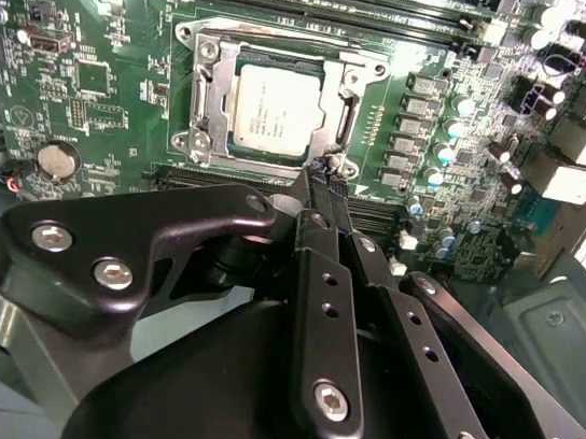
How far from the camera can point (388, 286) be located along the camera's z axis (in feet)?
0.36

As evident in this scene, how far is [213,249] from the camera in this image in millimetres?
107

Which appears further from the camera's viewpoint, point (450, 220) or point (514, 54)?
point (450, 220)

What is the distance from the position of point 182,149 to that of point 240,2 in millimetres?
81

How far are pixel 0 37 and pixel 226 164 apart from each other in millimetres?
124

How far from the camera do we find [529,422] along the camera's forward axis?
8.5cm

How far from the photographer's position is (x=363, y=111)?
21.8 cm

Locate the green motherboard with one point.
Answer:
(105, 80)

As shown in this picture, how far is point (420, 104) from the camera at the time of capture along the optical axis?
0.21 meters

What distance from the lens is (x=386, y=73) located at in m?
0.21

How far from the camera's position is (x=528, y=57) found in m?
0.20

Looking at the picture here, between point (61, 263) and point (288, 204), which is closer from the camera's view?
point (61, 263)

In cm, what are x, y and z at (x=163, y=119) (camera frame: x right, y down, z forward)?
(-6.8, -5.3, 22.3)

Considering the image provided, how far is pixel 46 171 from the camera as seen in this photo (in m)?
0.23

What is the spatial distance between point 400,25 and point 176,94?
4.46 inches

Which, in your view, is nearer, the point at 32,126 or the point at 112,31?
the point at 112,31

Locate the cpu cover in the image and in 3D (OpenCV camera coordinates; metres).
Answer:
(217,80), at (-0.037, -0.067, 0.203)

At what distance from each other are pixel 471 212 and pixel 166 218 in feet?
0.68

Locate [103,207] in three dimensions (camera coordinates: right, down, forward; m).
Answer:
(-0.037, -0.002, 0.083)
